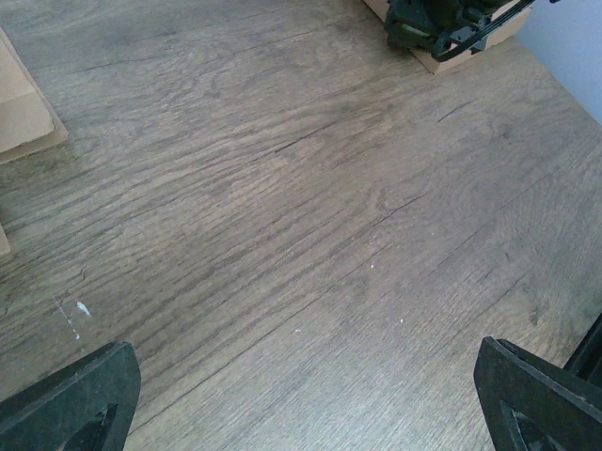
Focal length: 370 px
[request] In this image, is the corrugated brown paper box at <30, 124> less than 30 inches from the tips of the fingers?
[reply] Yes
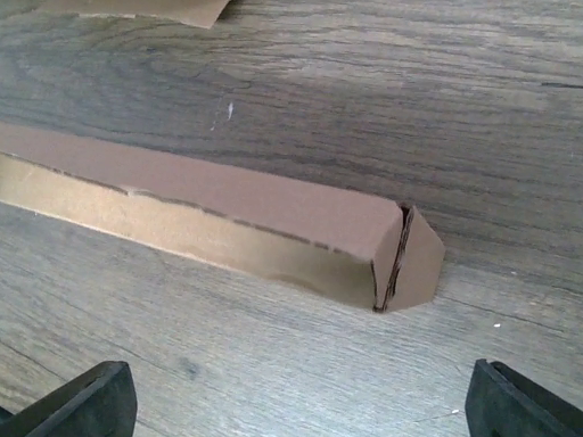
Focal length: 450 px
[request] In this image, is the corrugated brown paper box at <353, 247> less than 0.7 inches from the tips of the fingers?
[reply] No
